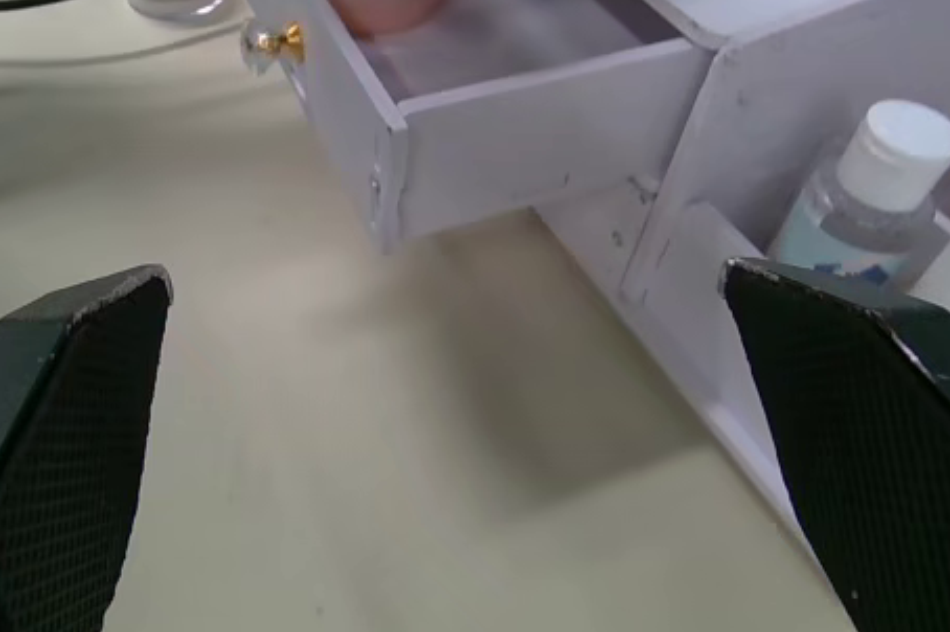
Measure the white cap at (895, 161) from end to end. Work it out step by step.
Actual size ≈ 2.7 cm
Opposite edges: (870, 204), (928, 107)
Apparent size = sqrt((928 - 870)^2 + (204 - 107)^2) = 113 px
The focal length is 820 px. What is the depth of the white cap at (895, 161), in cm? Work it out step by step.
Depth = focal length * actual size / apparent size = 820 * 2.7 / 113 = 19.6 cm
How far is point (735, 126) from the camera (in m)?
0.23
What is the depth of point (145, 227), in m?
0.31
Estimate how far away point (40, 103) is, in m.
0.36
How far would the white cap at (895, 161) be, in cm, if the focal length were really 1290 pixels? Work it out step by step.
Depth = focal length * actual size / apparent size = 1290 * 2.7 / 113 = 30.8 cm
